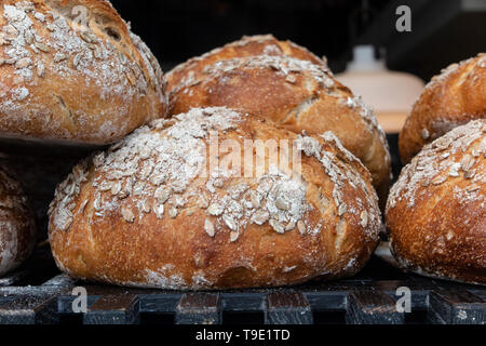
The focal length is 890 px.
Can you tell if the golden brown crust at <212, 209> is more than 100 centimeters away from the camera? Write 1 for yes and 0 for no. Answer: 0
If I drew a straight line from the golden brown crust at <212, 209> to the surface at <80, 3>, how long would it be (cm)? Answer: 19.2 centimeters.
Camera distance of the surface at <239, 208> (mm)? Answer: 635 millimeters.
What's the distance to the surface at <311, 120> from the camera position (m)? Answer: 0.742 meters.
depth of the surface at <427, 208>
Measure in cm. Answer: 66.7 centimeters.
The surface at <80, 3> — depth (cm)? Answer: 68.0 centimeters.
